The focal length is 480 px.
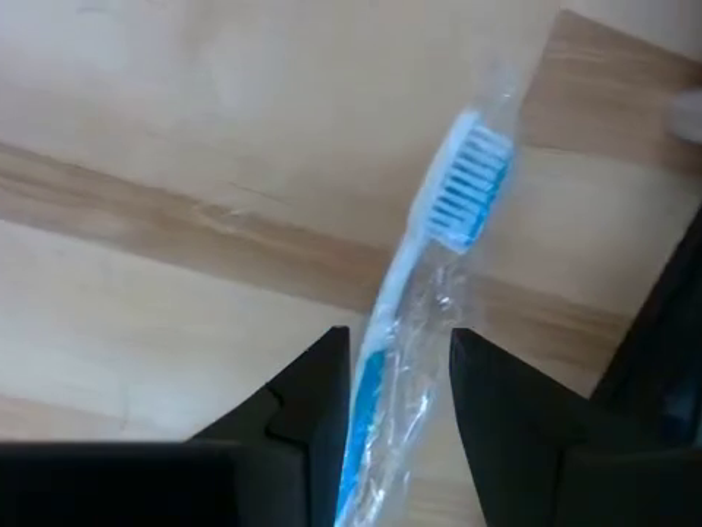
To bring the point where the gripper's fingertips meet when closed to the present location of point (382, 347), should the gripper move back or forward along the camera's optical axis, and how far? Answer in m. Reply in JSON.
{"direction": "forward", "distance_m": 0.024}

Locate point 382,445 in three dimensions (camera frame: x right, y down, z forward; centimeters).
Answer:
(1.0, 5.6, 14.6)

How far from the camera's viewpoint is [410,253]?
4.90 inches

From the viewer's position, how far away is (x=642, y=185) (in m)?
0.119

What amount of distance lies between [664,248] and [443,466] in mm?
91

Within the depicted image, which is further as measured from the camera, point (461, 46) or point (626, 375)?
point (626, 375)

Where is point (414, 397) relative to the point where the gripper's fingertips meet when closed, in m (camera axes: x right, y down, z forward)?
(0.007, 0.020, 0.031)

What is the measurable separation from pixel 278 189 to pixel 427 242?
4.0cm

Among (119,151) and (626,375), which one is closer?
(119,151)

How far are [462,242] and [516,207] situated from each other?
0.017 meters

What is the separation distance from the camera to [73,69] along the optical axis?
0.347 ft

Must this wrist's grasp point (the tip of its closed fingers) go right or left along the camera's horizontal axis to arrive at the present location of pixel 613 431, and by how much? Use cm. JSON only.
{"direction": "right", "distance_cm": 2.2}

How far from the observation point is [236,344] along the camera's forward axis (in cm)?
13.3

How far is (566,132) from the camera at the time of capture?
11.4 centimetres

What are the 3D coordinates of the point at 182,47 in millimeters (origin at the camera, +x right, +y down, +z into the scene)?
(-37, -48, 105)

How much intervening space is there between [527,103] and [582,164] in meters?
0.021

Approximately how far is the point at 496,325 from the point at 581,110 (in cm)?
5.9

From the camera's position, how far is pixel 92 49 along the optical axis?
104 mm

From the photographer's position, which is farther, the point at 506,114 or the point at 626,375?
the point at 626,375

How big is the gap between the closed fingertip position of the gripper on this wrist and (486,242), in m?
0.037

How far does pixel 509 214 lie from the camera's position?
0.121 m

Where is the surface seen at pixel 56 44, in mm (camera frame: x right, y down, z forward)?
(-64, -48, 104)

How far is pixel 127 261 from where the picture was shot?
123mm

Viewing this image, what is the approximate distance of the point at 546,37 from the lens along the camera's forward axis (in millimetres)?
106
